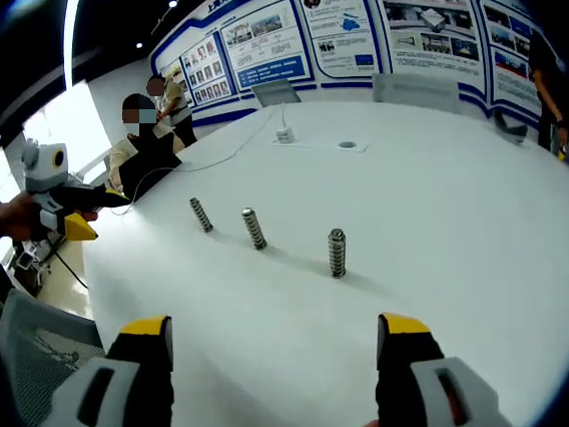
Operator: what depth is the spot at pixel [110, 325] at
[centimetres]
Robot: That's 19 cm.
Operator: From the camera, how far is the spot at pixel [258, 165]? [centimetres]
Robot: Maybe 46 cm.
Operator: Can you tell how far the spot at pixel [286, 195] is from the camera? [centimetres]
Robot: I'd estimate 34 cm.
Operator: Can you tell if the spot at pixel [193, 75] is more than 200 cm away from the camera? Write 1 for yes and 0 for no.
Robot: 1
